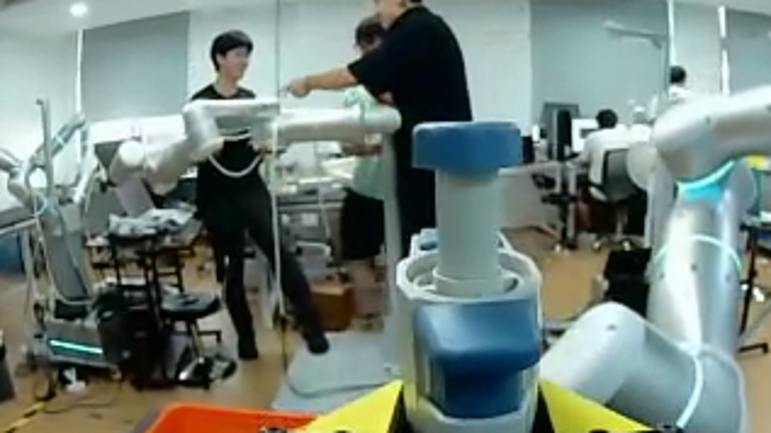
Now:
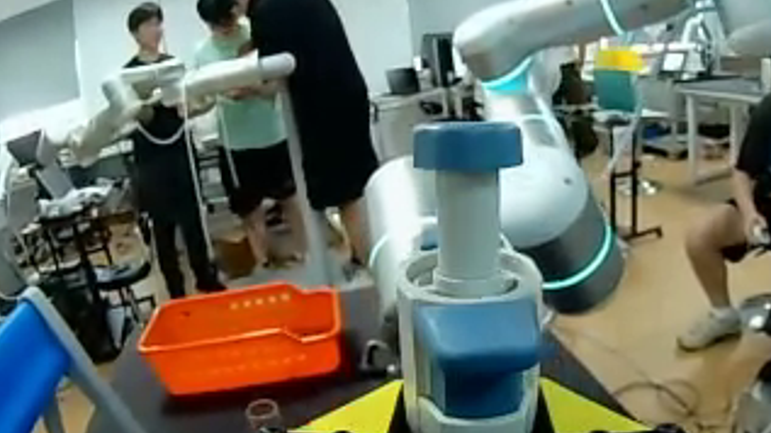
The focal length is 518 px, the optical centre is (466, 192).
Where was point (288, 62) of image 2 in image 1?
[393, 117]
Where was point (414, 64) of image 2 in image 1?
[532, 133]
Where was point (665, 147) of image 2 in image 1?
out of view
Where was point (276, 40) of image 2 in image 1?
[389, 91]
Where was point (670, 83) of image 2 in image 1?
out of view
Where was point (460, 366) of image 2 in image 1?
on the gripper
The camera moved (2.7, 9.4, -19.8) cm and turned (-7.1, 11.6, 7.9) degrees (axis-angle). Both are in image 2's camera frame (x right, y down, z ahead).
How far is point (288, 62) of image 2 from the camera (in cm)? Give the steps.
In image 1: (393, 117)
Lens distortion: too large to triangulate
Depth ≈ 192.8 cm
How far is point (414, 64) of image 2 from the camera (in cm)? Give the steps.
In image 1: (532, 133)
Lens distortion: small
With the camera's turn undone = (532, 133) rotated by (7.1, -11.6, -7.9) degrees = (414, 66)
Parallax in y = 66 - 64 = 2 px, too small to triangulate
Depth ≈ 549.4 cm
